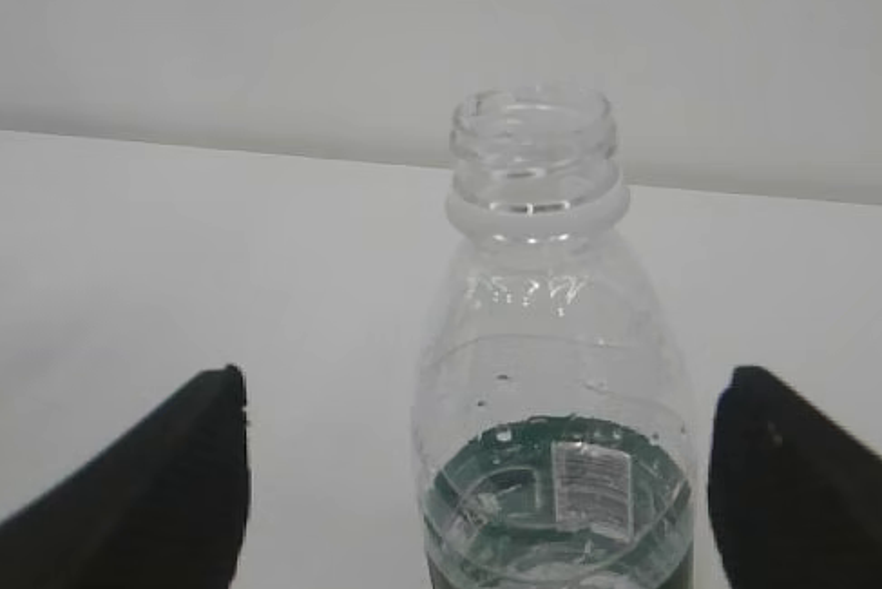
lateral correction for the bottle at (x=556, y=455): Right by 0.018 m
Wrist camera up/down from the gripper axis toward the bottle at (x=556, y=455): Down
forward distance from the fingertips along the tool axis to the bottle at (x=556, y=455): 0.050 m
